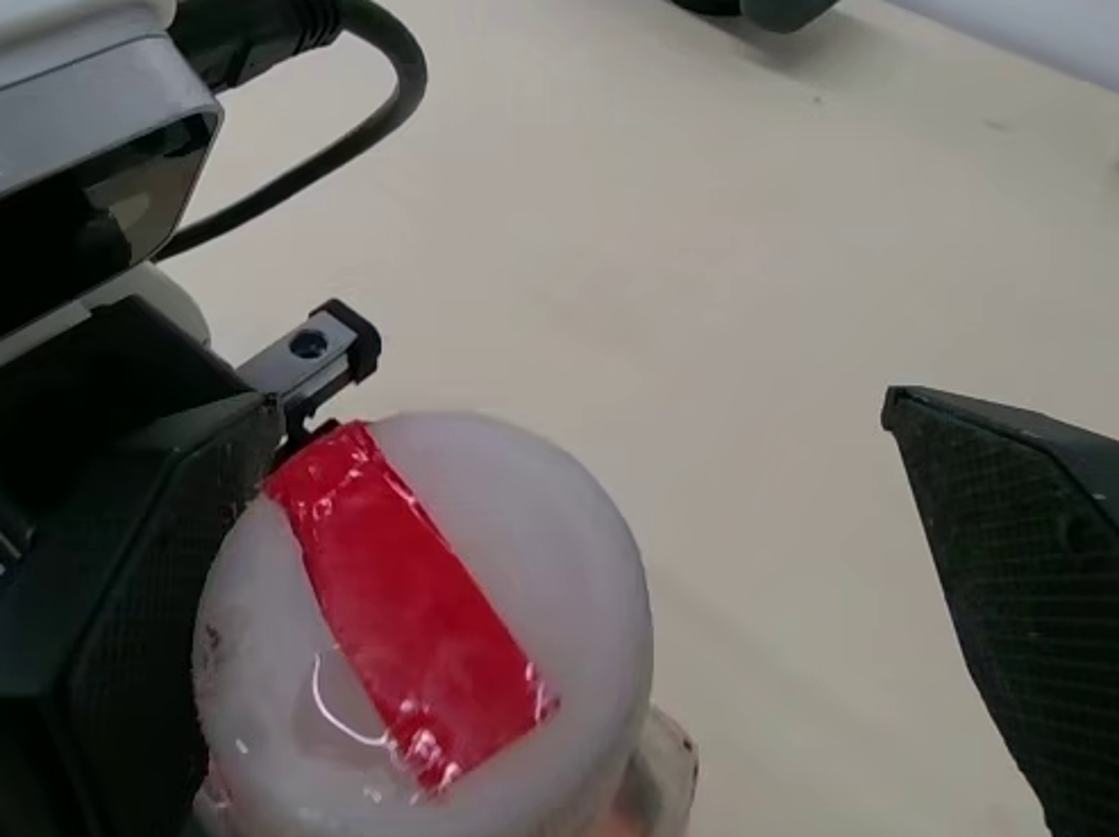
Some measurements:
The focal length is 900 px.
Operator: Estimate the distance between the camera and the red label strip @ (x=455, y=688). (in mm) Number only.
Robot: 79
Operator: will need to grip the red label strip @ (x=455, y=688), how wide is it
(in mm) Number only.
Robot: 13
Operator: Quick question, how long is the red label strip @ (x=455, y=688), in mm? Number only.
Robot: 34
